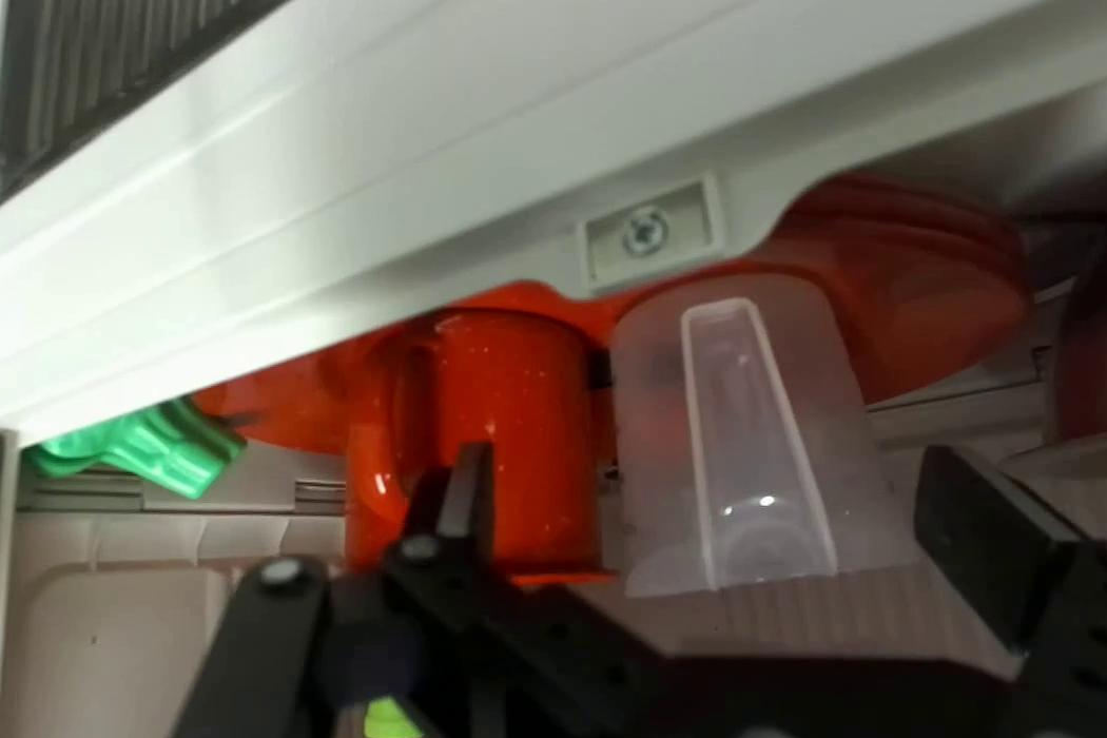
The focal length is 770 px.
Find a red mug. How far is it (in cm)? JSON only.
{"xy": [474, 375], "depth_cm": 22.1}
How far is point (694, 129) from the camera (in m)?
0.095
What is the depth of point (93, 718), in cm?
24.4
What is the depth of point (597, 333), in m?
0.249
